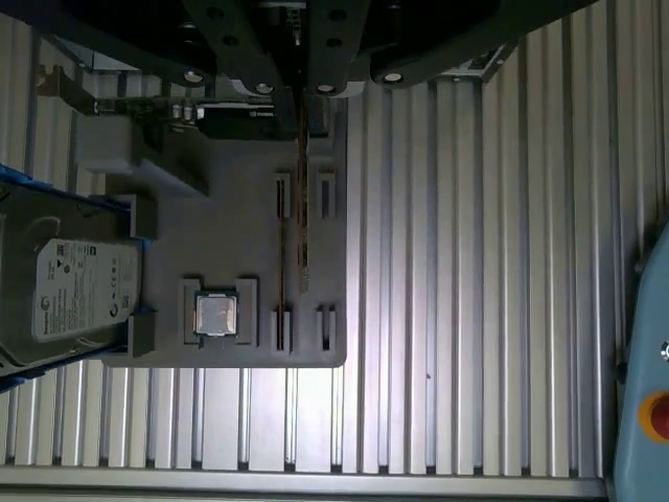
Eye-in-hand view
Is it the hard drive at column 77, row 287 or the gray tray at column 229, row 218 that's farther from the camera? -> the gray tray
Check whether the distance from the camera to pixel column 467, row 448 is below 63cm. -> yes
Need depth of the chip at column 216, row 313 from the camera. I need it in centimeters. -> around 33cm
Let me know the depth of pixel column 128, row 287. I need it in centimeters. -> around 32cm
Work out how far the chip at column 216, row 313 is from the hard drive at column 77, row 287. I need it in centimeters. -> around 10cm
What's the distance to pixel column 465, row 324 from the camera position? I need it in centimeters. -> around 35cm
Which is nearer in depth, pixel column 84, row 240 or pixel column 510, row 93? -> pixel column 84, row 240
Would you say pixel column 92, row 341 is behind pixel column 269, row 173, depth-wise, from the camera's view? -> no
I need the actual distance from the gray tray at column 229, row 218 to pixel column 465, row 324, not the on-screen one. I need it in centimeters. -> around 22cm
